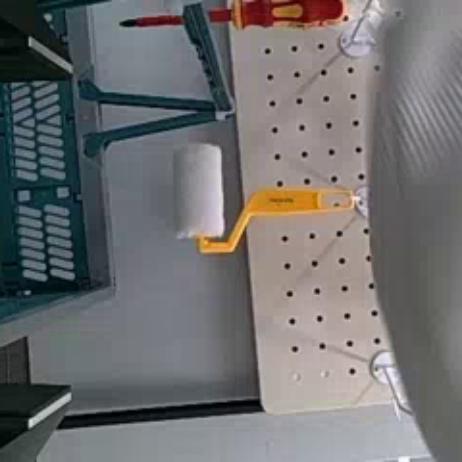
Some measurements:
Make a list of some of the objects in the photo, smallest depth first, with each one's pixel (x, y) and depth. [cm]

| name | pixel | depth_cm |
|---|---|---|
| white pegboard hook | [384, 368] | 43.6 |
| beige pegboard | [303, 104] | 44.6 |
| white pegboard hook | [359, 41] | 44.6 |

